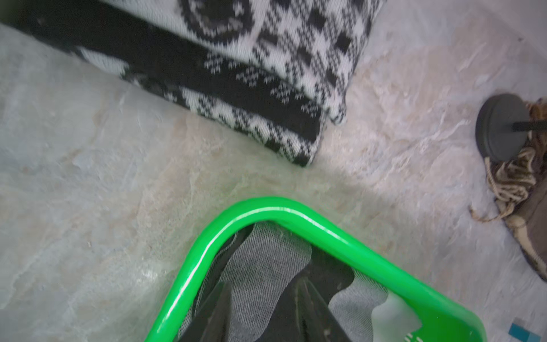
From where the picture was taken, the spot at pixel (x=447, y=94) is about 0.307 m away.
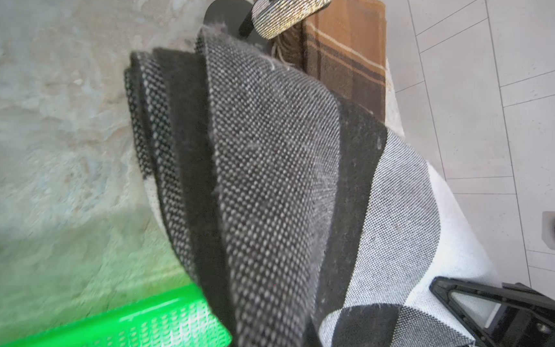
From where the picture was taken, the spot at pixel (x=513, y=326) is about 0.188 m away.
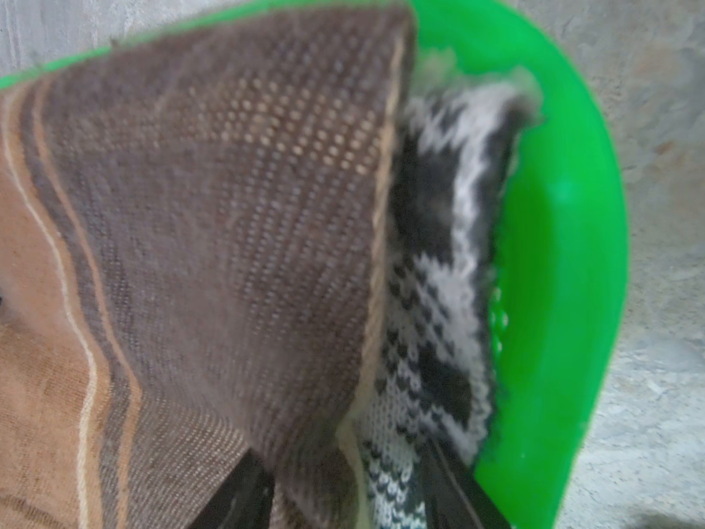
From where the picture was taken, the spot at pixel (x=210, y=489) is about 0.121 m away.
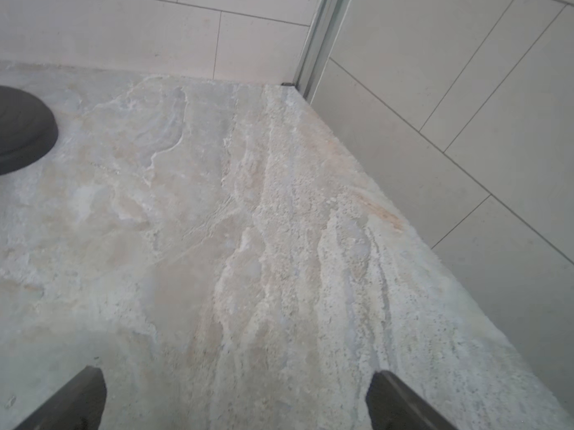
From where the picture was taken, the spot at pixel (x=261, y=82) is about 0.463 m away.
